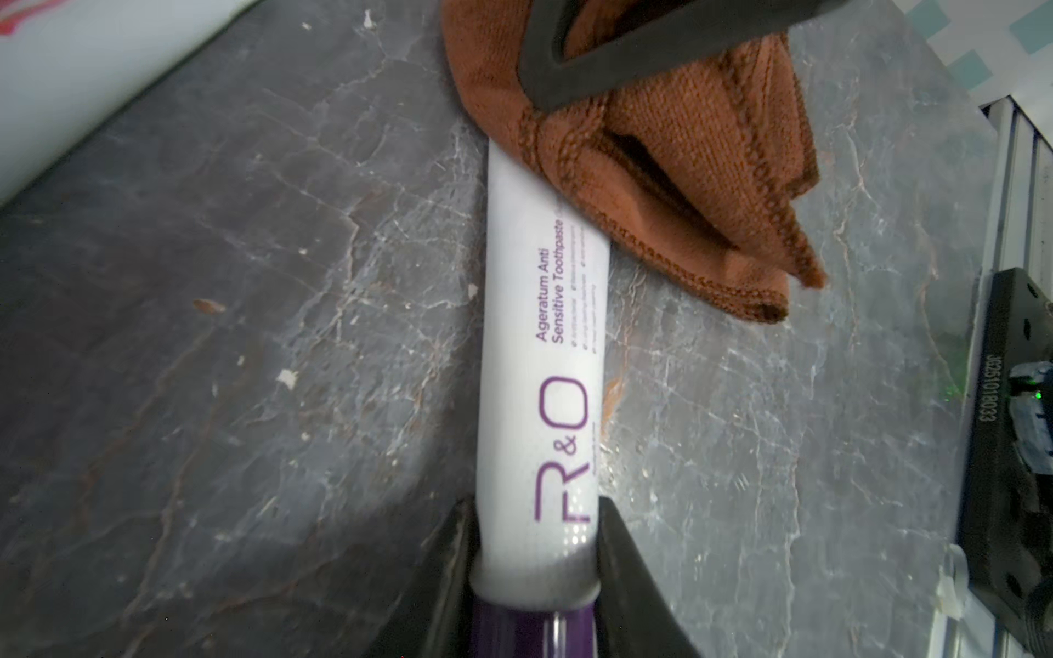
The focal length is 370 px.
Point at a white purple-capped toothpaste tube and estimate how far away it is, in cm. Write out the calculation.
Position in the image: (542, 342)
Opposite edges: (534, 610), (550, 189)
Apparent span = √((550 − 534)² + (610 − 189)²) = 421 px
Real span ≈ 10.1 cm
Distance from the camera = focal length × real span ÷ apparent span = 370 × 10.1 ÷ 421 = 8.9 cm
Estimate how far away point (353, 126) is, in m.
0.114
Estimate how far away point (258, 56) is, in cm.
10.9
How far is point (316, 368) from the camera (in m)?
0.095
